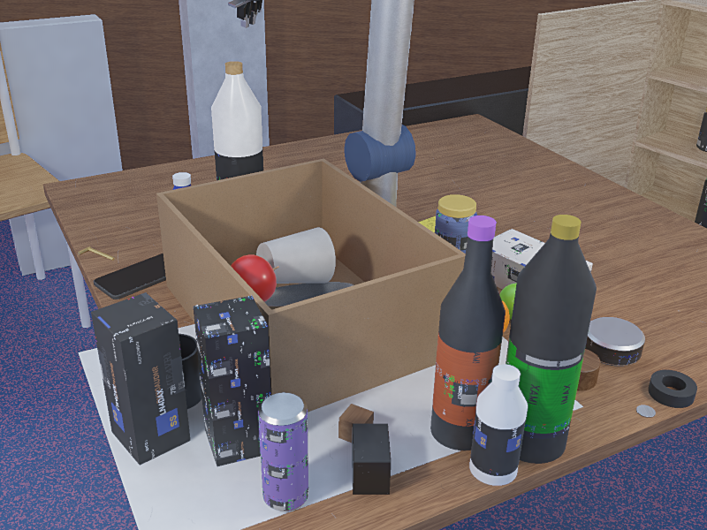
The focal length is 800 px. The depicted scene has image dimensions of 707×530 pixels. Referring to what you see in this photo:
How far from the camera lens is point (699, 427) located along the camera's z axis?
84.64 inches

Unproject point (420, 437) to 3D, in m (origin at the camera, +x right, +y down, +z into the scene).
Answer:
(0.085, 0.220, 1.016)

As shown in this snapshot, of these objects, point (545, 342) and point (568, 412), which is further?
point (568, 412)

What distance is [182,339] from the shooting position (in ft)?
3.513

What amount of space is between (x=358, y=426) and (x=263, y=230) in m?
0.513

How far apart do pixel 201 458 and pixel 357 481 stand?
0.660 ft

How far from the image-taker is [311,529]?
88.4 centimetres

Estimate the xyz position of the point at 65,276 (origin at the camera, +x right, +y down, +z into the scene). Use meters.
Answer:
(-1.008, 0.039, 2.792)

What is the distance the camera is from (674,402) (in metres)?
1.073

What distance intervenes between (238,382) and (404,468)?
9.06 inches

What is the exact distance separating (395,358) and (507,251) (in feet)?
1.111

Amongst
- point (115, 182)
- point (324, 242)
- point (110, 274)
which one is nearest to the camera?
point (324, 242)

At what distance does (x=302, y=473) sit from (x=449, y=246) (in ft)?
1.274

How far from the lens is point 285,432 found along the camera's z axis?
0.844 meters

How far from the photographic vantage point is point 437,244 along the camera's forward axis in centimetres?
112.7

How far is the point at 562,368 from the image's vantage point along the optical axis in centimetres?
90.9

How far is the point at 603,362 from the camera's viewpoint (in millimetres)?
1157

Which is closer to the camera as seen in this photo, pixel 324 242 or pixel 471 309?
pixel 471 309

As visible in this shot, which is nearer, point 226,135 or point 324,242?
point 324,242

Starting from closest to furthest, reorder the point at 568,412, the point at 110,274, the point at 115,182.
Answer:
the point at 568,412
the point at 110,274
the point at 115,182

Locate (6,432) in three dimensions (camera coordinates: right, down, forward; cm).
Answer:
(-90.9, 43.9, 208.9)

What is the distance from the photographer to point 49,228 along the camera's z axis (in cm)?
275.3

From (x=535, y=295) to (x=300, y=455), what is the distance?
0.311 meters
